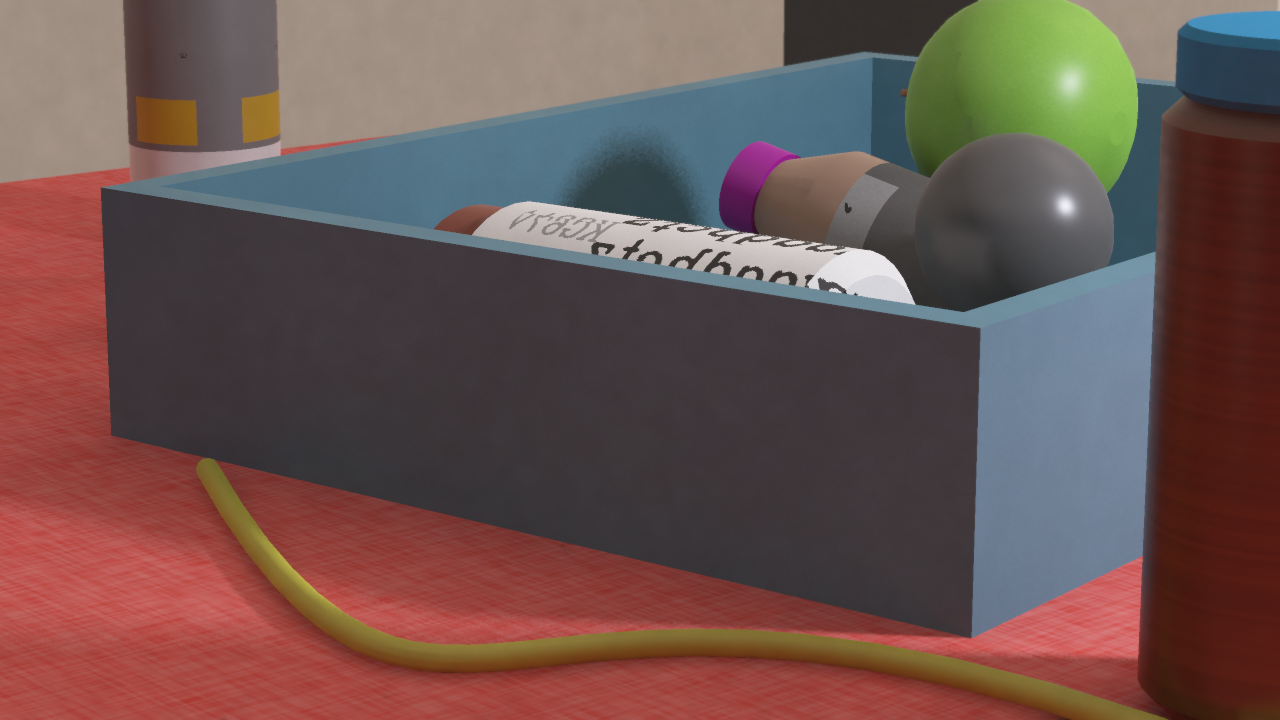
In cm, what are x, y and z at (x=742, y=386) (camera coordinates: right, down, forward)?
(2.5, 0.7, 70.6)

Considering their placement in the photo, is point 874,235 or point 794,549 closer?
point 794,549

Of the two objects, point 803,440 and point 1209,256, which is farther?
point 803,440

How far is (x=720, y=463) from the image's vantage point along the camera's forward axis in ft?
2.346

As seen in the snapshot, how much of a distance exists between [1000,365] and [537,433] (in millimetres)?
139

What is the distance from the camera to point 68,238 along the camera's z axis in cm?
115.9

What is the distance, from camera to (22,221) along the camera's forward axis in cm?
119.5

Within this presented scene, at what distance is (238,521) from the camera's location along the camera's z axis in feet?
2.462

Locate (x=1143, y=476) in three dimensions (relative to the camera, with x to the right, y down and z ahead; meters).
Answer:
(0.129, 0.030, 0.735)

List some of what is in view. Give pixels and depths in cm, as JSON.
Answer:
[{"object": "ball", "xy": [1010, 220], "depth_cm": 79.6}]

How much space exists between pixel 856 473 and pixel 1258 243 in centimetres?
14.2

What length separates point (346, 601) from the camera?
0.704 meters

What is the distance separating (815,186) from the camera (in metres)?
0.890

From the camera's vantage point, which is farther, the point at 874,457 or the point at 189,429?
the point at 189,429

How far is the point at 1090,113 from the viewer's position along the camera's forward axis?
88.2 centimetres

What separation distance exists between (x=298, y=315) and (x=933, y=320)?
209 millimetres

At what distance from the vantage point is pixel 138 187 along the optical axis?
84.1cm

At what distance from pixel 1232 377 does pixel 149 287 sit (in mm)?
362
